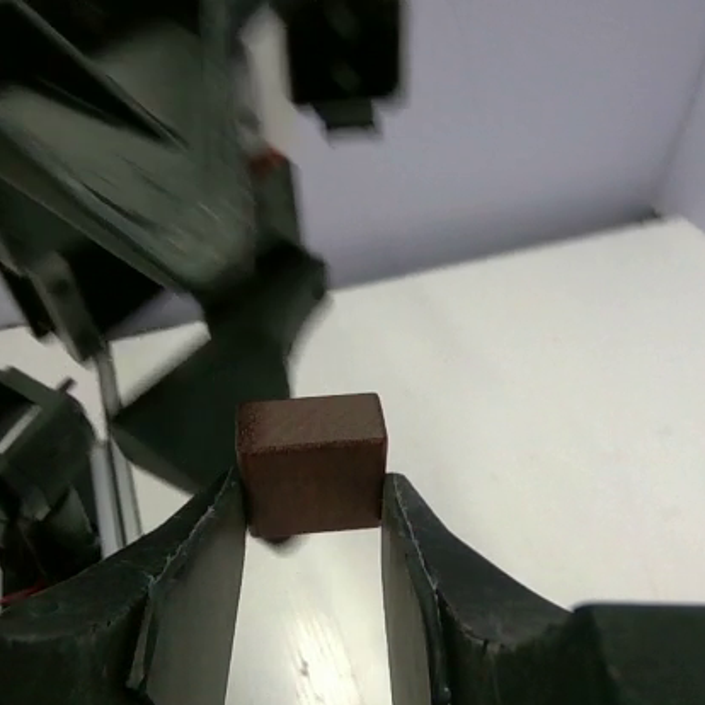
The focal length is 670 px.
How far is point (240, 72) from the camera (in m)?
0.147
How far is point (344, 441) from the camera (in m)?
0.134
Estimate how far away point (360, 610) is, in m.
0.447
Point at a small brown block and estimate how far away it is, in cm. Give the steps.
Position in the image: (310, 452)
Edges: (240, 473), (386, 459)
Apparent size = √((386 - 240)² + (473 - 459)²) = 147 px
Actual size ≈ 3.0 cm
Depth = focal length × actual size / apparent size = 670 × 3.0 / 147 = 13.7 cm
